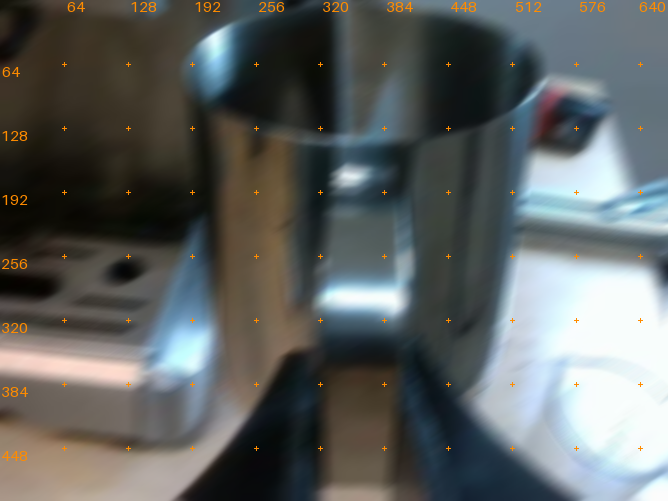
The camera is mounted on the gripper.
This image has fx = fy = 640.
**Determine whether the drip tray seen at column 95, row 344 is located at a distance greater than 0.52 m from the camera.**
no

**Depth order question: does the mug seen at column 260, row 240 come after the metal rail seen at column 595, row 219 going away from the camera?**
no

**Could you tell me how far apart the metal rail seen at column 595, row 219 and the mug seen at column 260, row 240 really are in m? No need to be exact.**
about 0.39 m

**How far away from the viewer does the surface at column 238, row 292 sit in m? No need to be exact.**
about 0.15 m

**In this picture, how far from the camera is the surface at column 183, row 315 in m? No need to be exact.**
about 0.33 m

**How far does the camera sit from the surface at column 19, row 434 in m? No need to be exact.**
about 0.34 m

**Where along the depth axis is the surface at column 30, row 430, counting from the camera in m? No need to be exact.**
about 0.34 m

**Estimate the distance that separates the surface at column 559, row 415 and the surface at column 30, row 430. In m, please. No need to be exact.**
about 0.27 m

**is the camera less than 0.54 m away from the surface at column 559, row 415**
yes

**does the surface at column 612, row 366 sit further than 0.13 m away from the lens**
yes

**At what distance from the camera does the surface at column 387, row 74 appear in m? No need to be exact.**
about 0.19 m

